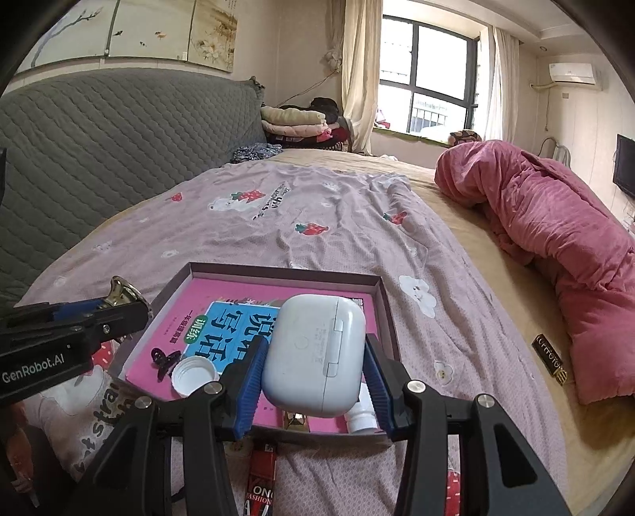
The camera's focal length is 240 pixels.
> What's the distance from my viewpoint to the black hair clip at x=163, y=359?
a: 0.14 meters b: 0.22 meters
b
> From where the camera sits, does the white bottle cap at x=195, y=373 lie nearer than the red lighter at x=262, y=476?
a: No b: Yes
a
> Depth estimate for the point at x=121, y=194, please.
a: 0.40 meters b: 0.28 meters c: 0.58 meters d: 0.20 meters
c
